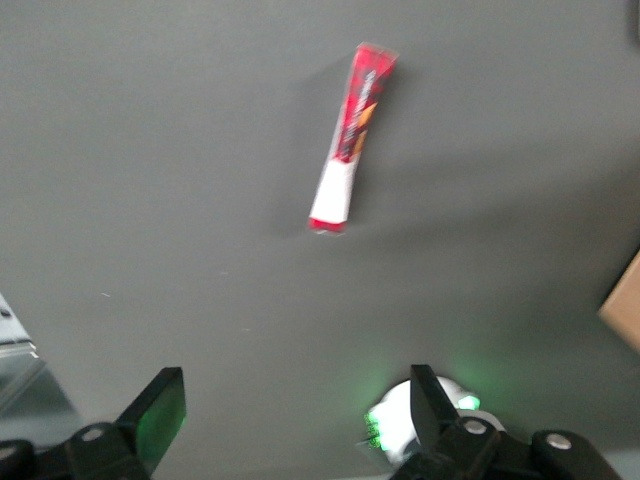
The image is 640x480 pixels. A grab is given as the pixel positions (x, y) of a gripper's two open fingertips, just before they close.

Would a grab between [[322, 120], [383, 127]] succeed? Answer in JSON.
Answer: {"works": true}

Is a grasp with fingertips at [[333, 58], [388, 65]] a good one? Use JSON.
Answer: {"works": false, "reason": "off_balance"}

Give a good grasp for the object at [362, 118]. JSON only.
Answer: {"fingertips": [[326, 141], [363, 151]]}

